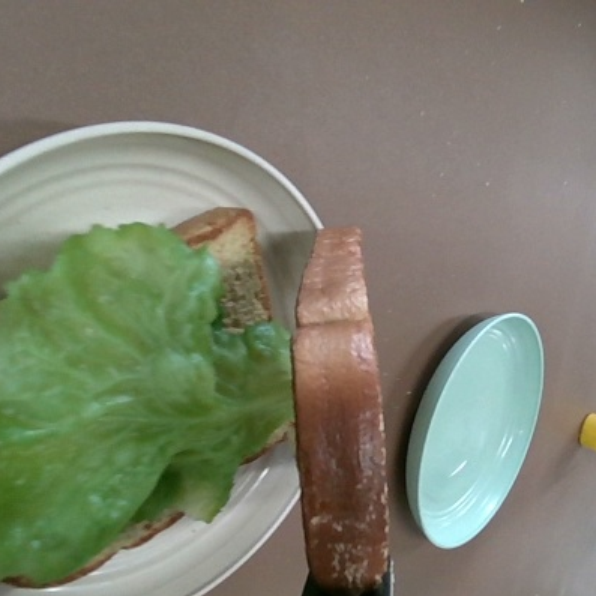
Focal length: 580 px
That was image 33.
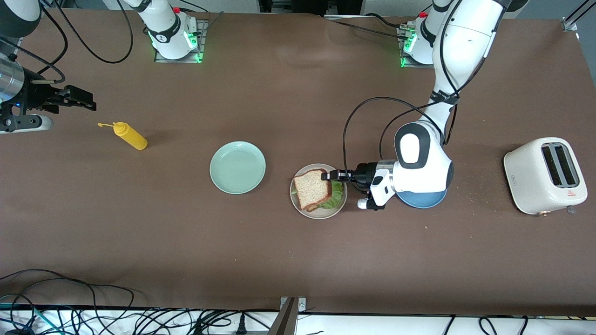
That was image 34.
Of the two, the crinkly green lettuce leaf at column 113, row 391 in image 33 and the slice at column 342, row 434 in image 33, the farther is the crinkly green lettuce leaf.
